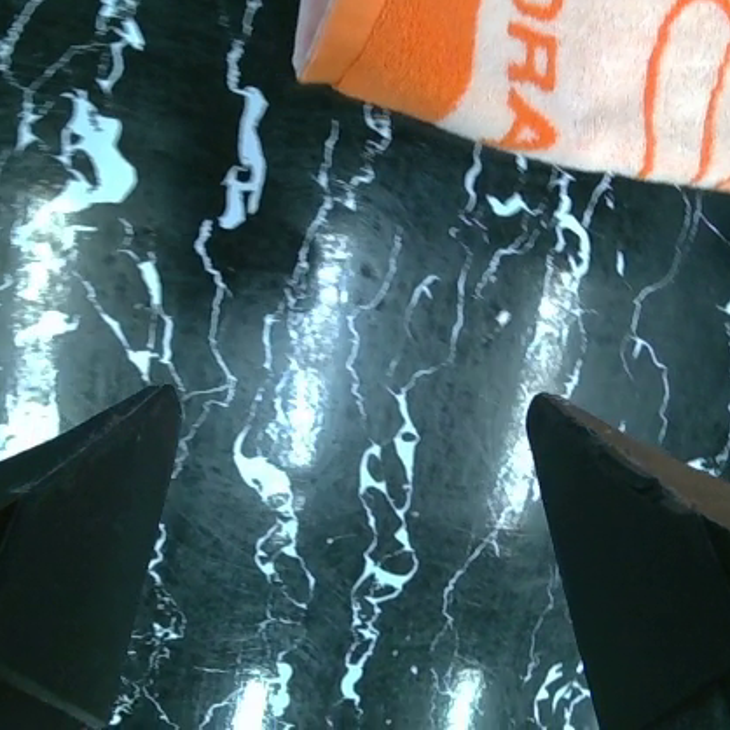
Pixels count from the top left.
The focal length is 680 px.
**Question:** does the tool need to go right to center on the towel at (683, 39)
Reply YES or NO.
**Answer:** YES

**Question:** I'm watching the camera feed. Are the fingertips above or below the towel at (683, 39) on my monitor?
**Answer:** below

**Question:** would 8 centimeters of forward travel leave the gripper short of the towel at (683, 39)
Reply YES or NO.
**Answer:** YES

